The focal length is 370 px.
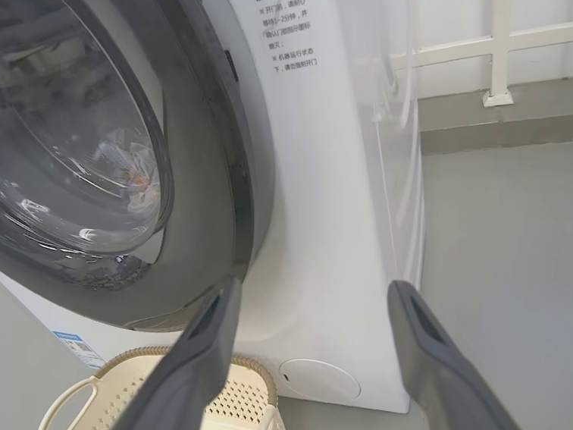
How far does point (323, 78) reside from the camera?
0.227 metres

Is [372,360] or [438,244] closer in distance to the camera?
[372,360]

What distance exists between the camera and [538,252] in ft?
1.875

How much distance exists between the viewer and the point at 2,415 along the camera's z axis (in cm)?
65.1

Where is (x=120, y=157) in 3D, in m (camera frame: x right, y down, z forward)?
(-0.179, -0.062, 0.411)

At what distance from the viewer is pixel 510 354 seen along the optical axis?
0.450 m

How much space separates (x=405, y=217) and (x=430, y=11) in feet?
2.278

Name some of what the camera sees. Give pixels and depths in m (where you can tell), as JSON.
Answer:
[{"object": "washing machine door", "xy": [196, 185], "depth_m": 0.256}, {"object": "clothes", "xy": [133, 168], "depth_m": 0.413}, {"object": "round cap", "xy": [318, 379], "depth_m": 0.424}, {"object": "white railing", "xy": [499, 33], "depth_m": 0.810}, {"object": "basket", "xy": [254, 403]}]

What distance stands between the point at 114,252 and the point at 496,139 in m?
0.831

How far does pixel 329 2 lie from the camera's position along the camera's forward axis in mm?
204

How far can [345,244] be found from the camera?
295 millimetres

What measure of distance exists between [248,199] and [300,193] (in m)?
0.047

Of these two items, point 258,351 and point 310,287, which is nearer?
point 310,287

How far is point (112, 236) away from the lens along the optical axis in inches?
15.82

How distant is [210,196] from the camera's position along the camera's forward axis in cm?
25.6

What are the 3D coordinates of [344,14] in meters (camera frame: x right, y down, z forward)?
(0.033, -0.115, 0.214)

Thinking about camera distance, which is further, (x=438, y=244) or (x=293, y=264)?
(x=438, y=244)

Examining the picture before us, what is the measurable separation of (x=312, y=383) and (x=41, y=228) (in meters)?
0.361
